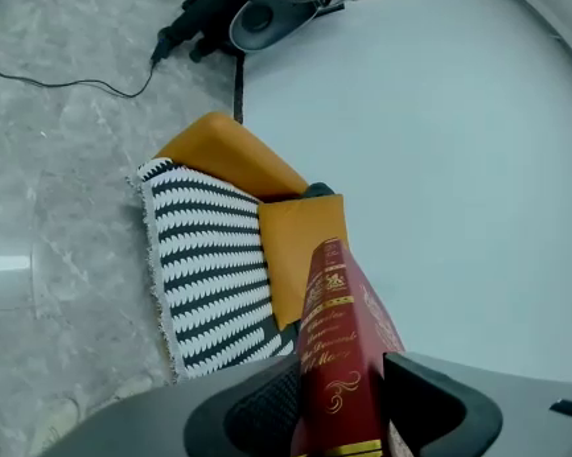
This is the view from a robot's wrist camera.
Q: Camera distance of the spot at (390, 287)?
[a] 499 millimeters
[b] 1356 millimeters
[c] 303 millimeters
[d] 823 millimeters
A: [d]
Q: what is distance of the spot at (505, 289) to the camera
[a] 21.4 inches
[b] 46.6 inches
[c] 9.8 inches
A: [a]
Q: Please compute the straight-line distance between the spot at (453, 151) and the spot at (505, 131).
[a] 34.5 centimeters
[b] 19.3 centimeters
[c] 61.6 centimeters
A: [a]
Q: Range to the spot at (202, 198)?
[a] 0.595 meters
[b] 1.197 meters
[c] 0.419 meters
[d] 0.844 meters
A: [a]
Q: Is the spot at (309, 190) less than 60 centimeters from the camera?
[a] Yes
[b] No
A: [b]
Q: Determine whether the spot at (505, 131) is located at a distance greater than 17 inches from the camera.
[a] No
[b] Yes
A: [b]
